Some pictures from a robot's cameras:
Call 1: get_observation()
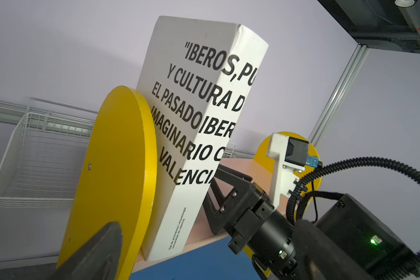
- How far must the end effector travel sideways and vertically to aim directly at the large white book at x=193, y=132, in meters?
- Left: 0.006 m, up: 0.014 m.
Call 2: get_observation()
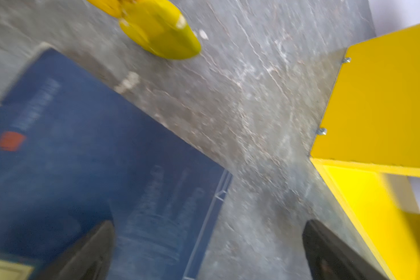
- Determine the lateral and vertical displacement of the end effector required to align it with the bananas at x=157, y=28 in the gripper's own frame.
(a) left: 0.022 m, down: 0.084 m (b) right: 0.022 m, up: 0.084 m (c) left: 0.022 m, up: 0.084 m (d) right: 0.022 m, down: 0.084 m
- (c)
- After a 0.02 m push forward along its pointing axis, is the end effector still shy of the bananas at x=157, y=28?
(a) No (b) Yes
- (b)
